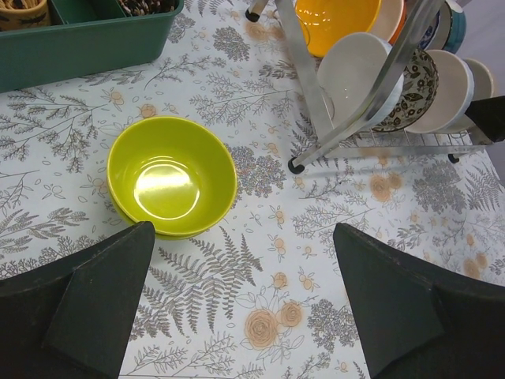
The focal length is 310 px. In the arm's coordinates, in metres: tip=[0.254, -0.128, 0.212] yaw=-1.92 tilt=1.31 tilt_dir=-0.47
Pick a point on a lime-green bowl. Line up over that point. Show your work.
Lime-green bowl: pixel (172, 177)
Spot straight below the gripper: (162, 278)
Gap right in the image ≈ -0.008 m, ignoring height (the point only appears right of the landing spot because of the viewpoint)
Gap up in the image ≈ 0.094 m
Image right, in the arm's axes = (cos(yaw), sin(yaw)) = (cos(-1.92), sin(-1.92)) = (-0.342, -0.940)
Image up, in the arm's axes = (-sin(yaw), cos(yaw)) = (0.940, -0.342)
Move = gap right × image right + gap up × image up = -0.008 × (-0.342, -0.940) + 0.094 × (0.940, -0.342) = (0.091, -0.025) m
Goal = tip + move = (0.254, -0.128) + (0.091, -0.025) = (0.345, -0.153) m
Distance to move = √(0.091² + (-0.025)²) = 0.094 m
Lined up before the move (within 0.02 m)? 0.094 ≥ 0.02, so no
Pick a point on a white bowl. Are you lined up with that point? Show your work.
White bowl: pixel (454, 92)
Spot straight below the gripper: (162, 278)
Gap right in the image ≈ 0.336 m
Gap up in the image ≈ 0.249 m
Image right, in the arm's axes = (cos(yaw), sin(yaw)) = (cos(-1.92), sin(-1.92)) = (-0.342, -0.940)
Image up, in the arm's axes = (-sin(yaw), cos(yaw)) = (0.940, -0.342)
Move = gap right × image right + gap up × image up = 0.336 × (-0.342, -0.940) + 0.249 × (0.940, -0.342) = (0.119, -0.401) m
Goal = tip + move = (0.254, -0.128) + (0.119, -0.401) = (0.373, -0.529) m
Distance to move = √(0.119² + (-0.401)²) = 0.418 m
Lined up (within 0.02 m)? 0.418 ≥ 0.02, so no
